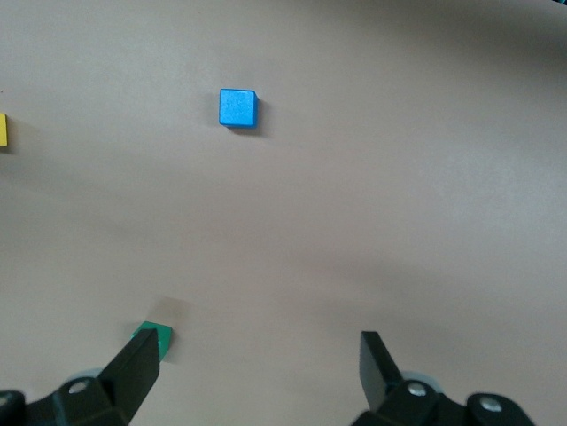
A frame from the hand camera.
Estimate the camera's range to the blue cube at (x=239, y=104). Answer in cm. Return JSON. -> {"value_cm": 47.8}
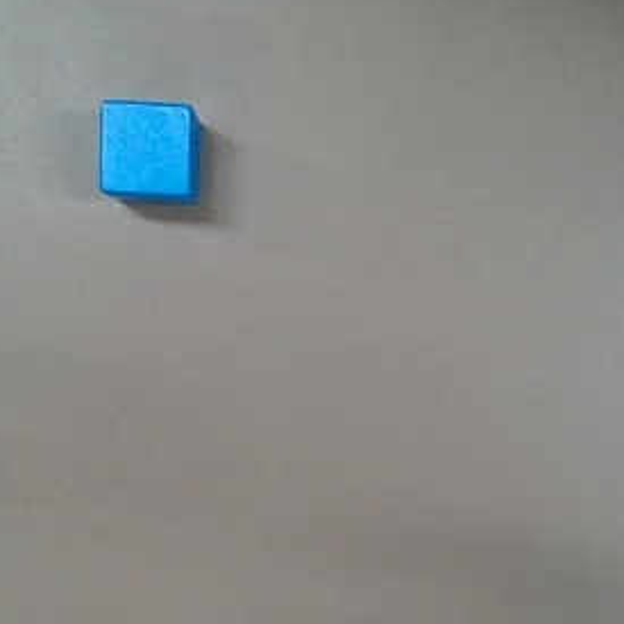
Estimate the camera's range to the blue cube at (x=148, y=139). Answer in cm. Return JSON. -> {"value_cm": 46.8}
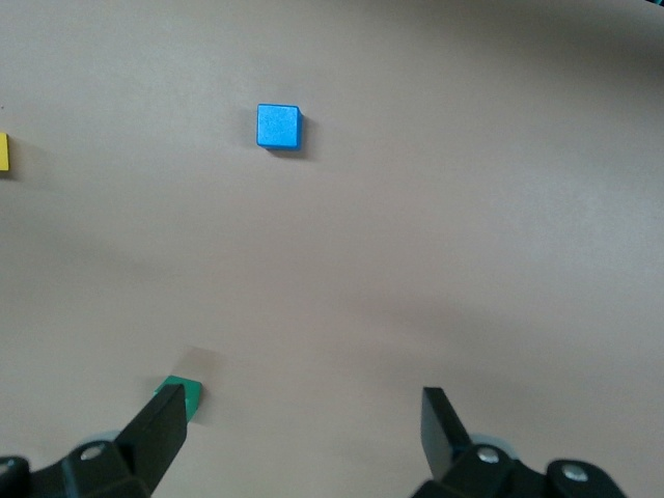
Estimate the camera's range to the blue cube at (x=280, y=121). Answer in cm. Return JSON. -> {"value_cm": 47.8}
